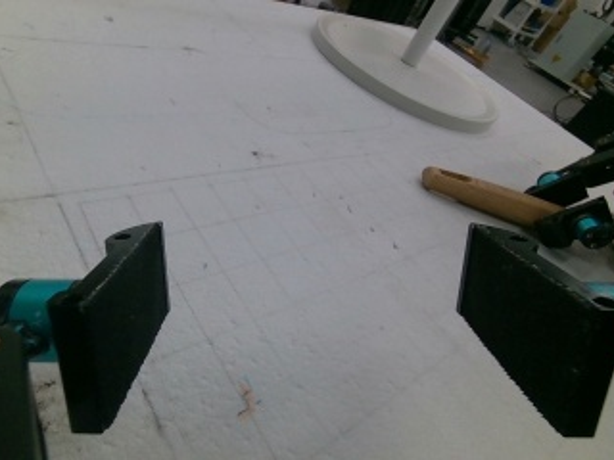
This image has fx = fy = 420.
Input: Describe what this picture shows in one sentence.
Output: Two black gripper fingers frame a marked white tabletop, with a brown rod-like handle on the right and a round white base with a pole at the back.
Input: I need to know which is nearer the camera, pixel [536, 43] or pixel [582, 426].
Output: Pixel [582, 426].
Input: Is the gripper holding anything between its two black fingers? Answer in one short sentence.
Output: No, the space between the fingers is empty.
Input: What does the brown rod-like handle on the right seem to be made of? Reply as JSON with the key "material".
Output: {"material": "wood"}
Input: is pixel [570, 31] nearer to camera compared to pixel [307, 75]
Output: No.
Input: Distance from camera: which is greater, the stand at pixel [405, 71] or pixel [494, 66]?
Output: Pixel [494, 66].
